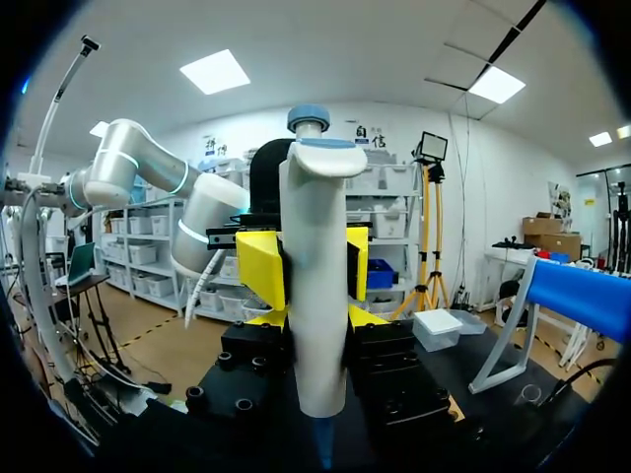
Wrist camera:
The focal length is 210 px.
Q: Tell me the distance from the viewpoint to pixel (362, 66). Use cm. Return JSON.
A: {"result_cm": 155.6}
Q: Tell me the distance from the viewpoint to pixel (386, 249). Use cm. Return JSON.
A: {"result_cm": 223.6}
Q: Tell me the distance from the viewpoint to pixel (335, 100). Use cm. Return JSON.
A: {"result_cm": 222.2}
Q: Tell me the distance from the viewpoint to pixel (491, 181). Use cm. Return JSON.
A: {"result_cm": 209.1}
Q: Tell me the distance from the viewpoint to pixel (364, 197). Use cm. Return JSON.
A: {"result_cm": 209.7}
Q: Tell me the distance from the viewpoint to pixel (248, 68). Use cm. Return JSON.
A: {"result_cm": 152.8}
